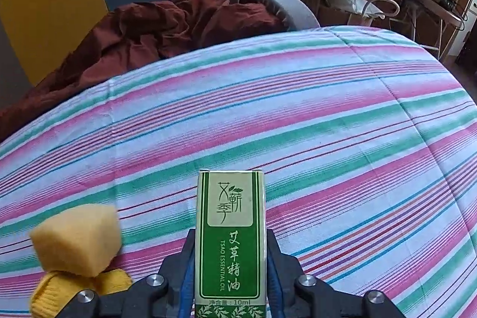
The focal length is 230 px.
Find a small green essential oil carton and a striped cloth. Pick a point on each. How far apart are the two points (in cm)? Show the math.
Small green essential oil carton: at (230, 233), depth ≈ 9.8 cm
Striped cloth: at (394, 192), depth ≈ 20.2 cm
Gap in the image plane ≈ 17.3 cm
Depth gap = 20.2 − 9.8 = 10.4 cm
Distance = √(gap in the image plane² + depth gap²) = √(17.3² + 10.4²) = 20.2 cm
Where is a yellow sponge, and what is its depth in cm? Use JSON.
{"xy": [80, 240], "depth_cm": 14.3}
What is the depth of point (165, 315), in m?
0.06
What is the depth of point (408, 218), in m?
0.19
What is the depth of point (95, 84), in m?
0.32
